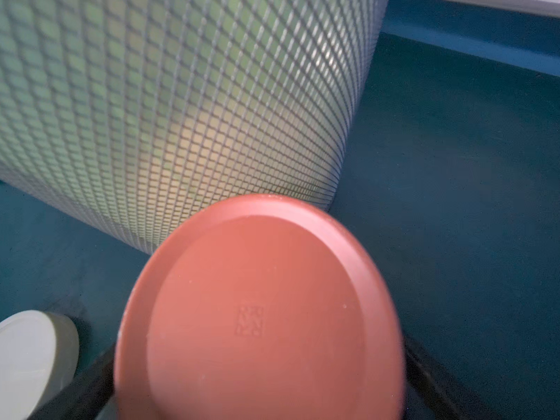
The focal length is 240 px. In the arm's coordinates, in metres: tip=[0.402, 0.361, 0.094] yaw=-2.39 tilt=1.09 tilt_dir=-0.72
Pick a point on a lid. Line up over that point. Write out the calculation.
Lid: at (261, 328)
Where the gripper would land: (257, 332)
Offset right in the picture: about 0.007 m
Offset up in the picture: about -0.004 m
Picture right, in the arm's axes = (cos(yaw), sin(yaw)) = (cos(-2.39), sin(-2.39)) = (-0.731, -0.683)
Picture up, in the arm's axes = (-sin(yaw), cos(yaw)) = (0.683, -0.731)
Move = offset right * picture right + offset up * picture up = 0.007 * (-0.731, -0.683) + (-0.004) * (0.683, -0.731) = (-0.008, -0.002) m
New position = tip + move = (0.402, 0.361) + (-0.008, -0.002) = (0.394, 0.359) m
Distance to move = sqrt((-0.008)^2 + (-0.002)^2) = 0.008 m
Lined up already (within 0.02 m)? 0.008 < 0.02, so yes
